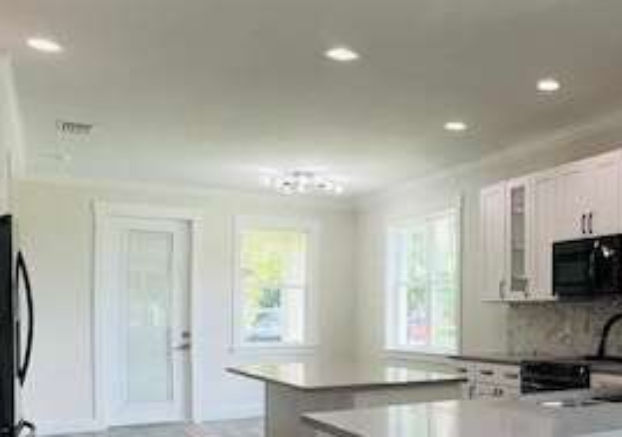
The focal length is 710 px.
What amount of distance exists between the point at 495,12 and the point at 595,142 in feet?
7.29

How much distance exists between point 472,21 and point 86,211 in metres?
5.57

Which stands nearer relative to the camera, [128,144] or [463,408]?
[463,408]

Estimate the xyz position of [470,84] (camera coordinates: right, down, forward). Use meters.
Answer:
(0.99, -0.82, 4.35)

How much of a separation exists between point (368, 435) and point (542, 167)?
4.31 meters

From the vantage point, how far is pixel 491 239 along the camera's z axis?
221 inches

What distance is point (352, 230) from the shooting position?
9.05 metres

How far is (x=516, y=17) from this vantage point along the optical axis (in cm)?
334

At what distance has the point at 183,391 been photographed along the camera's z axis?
8.16m

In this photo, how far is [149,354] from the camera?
8142 mm

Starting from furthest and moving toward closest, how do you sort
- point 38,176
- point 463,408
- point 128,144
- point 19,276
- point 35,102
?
point 38,176 > point 128,144 > point 35,102 > point 19,276 > point 463,408

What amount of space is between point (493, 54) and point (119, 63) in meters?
2.08

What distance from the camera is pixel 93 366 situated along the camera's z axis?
308 inches

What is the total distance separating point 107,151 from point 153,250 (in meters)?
1.80

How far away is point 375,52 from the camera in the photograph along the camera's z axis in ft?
12.8

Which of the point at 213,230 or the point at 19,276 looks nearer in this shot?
the point at 19,276

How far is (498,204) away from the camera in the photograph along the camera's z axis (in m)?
5.57

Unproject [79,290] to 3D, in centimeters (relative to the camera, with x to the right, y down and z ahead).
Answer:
(-224, 77, 790)

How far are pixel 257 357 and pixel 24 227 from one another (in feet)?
8.75

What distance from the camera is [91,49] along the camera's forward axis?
4213 millimetres

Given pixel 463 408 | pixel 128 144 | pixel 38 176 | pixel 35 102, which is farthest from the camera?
pixel 38 176

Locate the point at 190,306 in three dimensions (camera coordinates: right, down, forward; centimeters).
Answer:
(-124, 99, 824)

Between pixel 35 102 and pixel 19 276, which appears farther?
pixel 35 102
